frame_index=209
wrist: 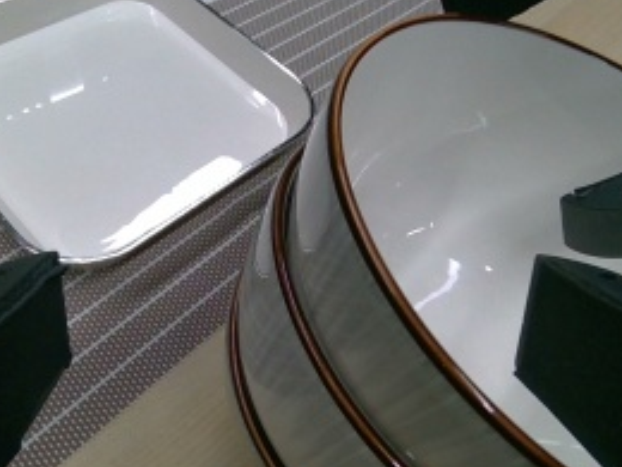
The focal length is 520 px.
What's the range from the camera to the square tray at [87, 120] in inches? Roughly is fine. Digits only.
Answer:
9
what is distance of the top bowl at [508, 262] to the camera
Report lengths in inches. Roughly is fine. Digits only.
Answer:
7
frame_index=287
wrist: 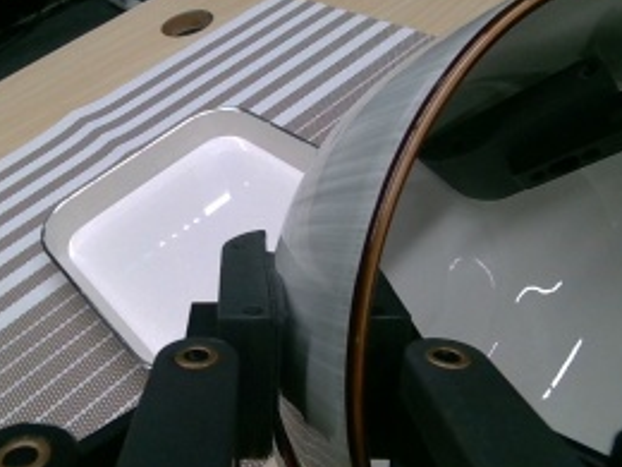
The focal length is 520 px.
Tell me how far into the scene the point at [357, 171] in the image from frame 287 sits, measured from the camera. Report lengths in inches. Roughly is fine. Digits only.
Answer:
3
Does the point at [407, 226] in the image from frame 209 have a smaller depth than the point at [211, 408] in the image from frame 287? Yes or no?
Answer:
No
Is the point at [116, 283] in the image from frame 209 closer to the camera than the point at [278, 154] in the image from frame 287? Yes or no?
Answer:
Yes
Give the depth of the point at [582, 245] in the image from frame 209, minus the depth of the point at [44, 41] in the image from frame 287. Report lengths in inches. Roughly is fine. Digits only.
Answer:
-71
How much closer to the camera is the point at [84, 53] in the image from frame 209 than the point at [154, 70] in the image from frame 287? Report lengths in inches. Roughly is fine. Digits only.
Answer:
7
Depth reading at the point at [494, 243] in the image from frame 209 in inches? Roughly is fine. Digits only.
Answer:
7
